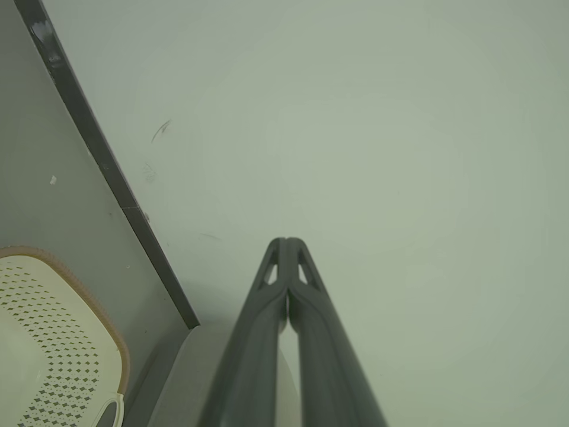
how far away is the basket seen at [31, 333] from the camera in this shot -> 0.398 m.
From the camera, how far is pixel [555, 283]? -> 0.546 m.
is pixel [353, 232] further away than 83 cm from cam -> No.
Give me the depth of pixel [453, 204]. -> 0.512 m.
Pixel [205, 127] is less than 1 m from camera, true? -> Yes.
